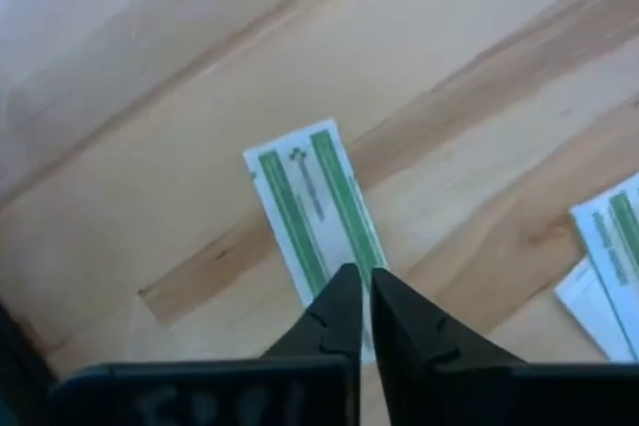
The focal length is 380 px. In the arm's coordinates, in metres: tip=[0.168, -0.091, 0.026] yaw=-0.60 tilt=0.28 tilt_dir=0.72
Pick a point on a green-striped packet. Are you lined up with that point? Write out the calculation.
Green-striped packet: at (314, 205)
Going straight down, the gripper lands at: (356, 261)
Gap right in the picture ≈ -0.016 m
Gap up in the picture ≈ 0.021 m
Picture right, in the arm's axes = (cos(yaw), sin(yaw)) = (cos(-0.60), sin(-0.60)) = (0.825, -0.565)
Picture up, in the arm's axes = (-sin(yaw), cos(yaw)) = (0.565, 0.825)
Move = gap right × picture right + gap up × picture up = -0.016 × (0.825, -0.565) + 0.021 × (0.565, 0.825) = (-0.001, 0.026) m
Target = tip + move = (0.168, -0.091) + (-0.001, 0.026) = (0.167, -0.065) m
Length of the move = √((-0.001)² + 0.026²) = 0.026 m
Lined up (within 0.02 m)? 0.026 ≥ 0.02, so no
